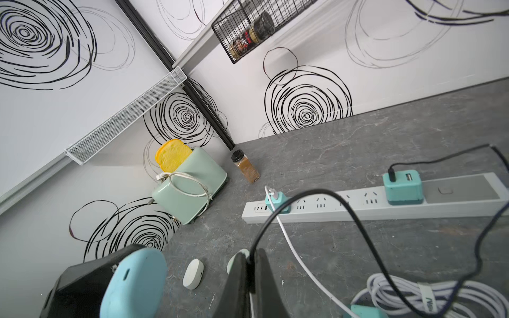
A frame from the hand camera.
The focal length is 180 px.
**Question:** Is moving the gripper left a move away from the power strip? Write 1 for yes and 0 for no.
**Answer:** 1

**Question:** Answer left or right: which side of the teal charger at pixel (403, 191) is the hand on in the photo?
**Answer:** left

**Question:** Assess: does a 4 in forward motion of the gripper leave the fingertips short of the teal charger? Write 1 for yes and 0 for no.
**Answer:** 1

